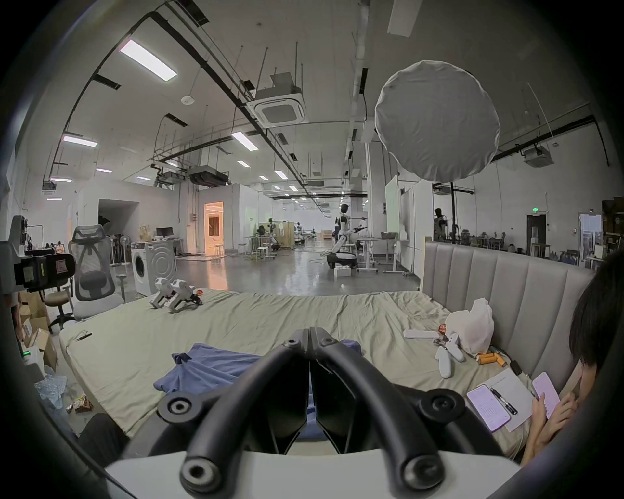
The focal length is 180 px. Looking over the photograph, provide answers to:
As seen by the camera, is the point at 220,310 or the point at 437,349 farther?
the point at 220,310

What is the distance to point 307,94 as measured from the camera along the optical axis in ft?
14.013

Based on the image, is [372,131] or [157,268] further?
[372,131]

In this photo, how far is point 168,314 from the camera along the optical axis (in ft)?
2.594

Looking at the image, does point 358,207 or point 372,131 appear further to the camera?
point 358,207

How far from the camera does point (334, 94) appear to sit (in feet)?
13.809

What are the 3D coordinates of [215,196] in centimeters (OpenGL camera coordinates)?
(-415.1, 227.9, -700.3)

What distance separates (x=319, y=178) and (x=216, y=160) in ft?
15.004

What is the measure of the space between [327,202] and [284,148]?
10.609ft

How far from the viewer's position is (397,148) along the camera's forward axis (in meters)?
1.066

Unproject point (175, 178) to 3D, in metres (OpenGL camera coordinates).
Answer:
(-5.716, 2.982, -5.952)

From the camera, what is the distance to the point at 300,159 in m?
8.088

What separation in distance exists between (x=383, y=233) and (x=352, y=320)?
334.2 centimetres

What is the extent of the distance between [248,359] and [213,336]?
0.236 m

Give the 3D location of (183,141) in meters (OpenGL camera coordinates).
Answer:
(-5.342, 4.522, -5.572)

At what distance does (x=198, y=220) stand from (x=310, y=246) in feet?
16.410

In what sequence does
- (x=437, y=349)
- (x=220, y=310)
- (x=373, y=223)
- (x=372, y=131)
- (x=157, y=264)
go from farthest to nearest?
1. (x=373, y=223)
2. (x=372, y=131)
3. (x=157, y=264)
4. (x=220, y=310)
5. (x=437, y=349)

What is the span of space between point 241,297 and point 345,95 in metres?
6.048

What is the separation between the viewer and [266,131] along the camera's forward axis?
436.4 centimetres

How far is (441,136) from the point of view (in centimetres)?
82.2

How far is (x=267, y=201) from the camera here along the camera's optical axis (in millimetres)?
7853

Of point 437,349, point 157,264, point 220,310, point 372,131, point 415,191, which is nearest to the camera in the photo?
point 437,349

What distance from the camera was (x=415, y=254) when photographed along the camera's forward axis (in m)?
3.191
